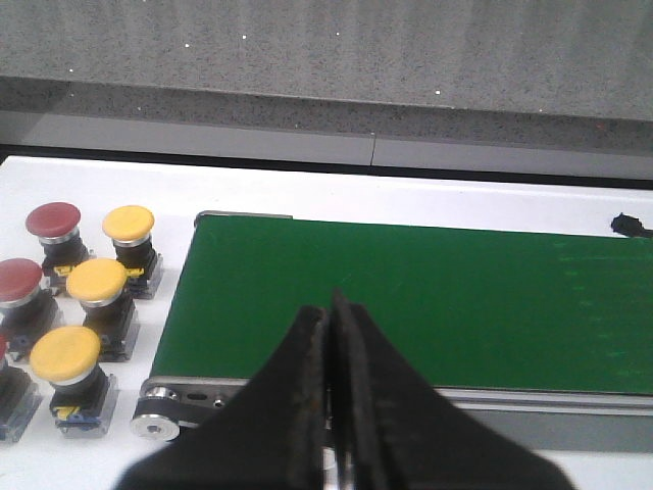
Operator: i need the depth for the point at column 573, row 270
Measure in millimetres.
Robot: Looks like 396 mm.
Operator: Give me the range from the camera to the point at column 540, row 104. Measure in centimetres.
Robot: The depth is 56.2 cm.
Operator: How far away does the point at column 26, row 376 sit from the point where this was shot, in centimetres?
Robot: About 34.2 cm.
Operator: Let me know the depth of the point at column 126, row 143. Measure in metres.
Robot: Estimated at 0.573 m.
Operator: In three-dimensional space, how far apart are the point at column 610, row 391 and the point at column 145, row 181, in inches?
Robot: It's about 18.5 in.
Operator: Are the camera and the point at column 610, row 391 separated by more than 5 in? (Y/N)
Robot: Y
